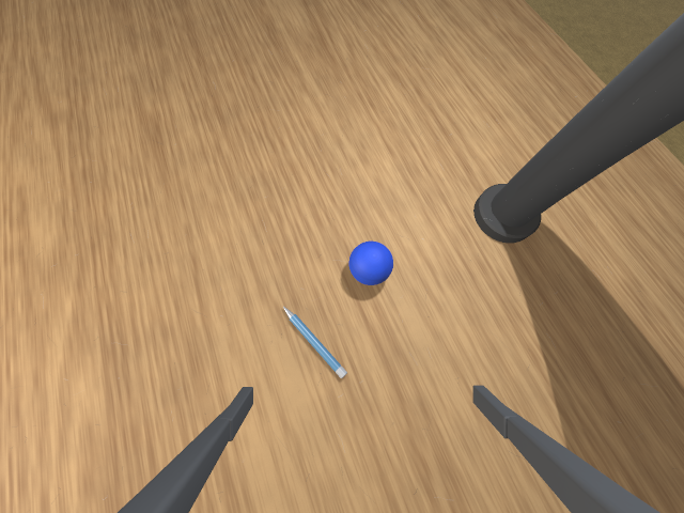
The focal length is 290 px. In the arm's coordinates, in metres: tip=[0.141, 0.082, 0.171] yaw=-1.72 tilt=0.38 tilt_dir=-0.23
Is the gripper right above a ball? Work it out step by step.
Ball: pixel (371, 263)
Spot straight below the gripper: (343, 376)
Error right in the image ≈ 0.033 m
Error up in the image ≈ 0.125 m
Image right, in the arm's axes = (cos(yaw), sin(yaw)) = (cos(-1.72), sin(-1.72)) = (-0.149, -0.989)
Image up, in the arm's axes = (-sin(yaw), cos(yaw)) = (0.989, -0.149)
Move = error right * image right + error up * image up = 0.033 * (-0.149, -0.989) + 0.125 * (0.989, -0.149) = (0.119, -0.051) m
Goal = tip + move = (0.141, 0.082) + (0.119, -0.051) = (0.260, 0.031) m
Distance to move = sqrt(0.119^2 + (-0.051)^2) = 0.129 m
Lined up (within 0.02 m)? 0.129 >= 0.02, so no
